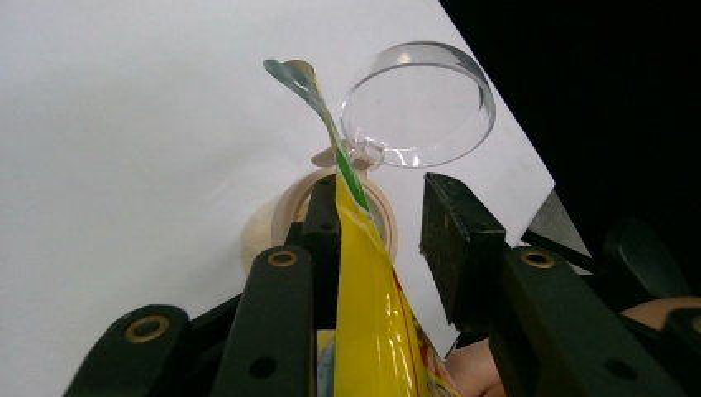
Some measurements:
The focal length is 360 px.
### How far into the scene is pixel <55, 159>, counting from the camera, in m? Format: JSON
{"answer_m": 0.226}

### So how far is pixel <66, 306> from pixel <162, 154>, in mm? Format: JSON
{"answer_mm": 112}

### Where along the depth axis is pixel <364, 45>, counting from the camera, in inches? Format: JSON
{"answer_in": 15.0}

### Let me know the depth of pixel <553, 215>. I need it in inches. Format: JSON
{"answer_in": 61.1}

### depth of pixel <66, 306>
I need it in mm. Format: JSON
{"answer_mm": 213}

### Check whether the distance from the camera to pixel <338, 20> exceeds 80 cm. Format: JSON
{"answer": false}

